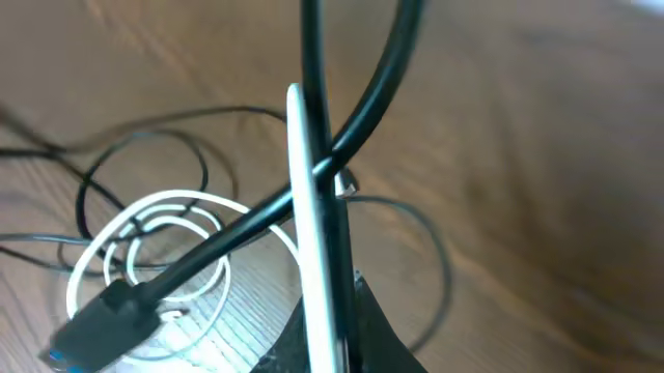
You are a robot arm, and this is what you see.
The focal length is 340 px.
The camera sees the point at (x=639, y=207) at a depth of 281 millimeters.
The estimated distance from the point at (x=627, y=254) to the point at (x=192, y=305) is 363 millimeters.
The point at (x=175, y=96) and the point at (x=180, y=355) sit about 251 millimeters from each other.
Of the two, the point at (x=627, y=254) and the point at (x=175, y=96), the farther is the point at (x=175, y=96).
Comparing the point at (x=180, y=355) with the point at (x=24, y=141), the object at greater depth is the point at (x=24, y=141).
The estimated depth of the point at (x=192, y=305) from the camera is 288 millimeters.
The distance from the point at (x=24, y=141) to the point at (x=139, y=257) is 195 millimeters.
